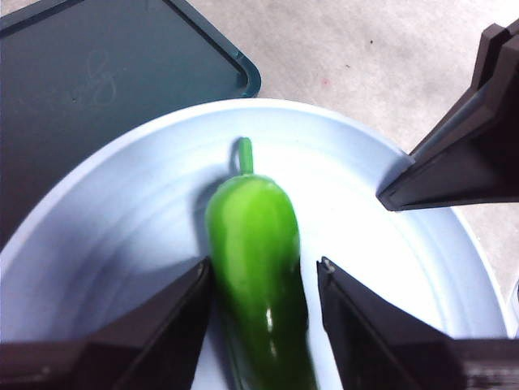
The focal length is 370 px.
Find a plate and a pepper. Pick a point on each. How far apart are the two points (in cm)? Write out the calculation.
Plate: pixel (122, 227), depth ≈ 13.6 cm
Pepper: pixel (255, 244), depth ≈ 11.8 cm
Offset in the image plane ≈ 5.0 cm
Depth offset = 13.6 - 11.8 = 1.8 cm
Distance = √(offset in the image plane² + depth offset²) = √(5.0² + 1.8²) = 5.3 cm
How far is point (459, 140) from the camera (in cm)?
13.8
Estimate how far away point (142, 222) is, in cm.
14.0
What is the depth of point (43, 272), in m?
0.115
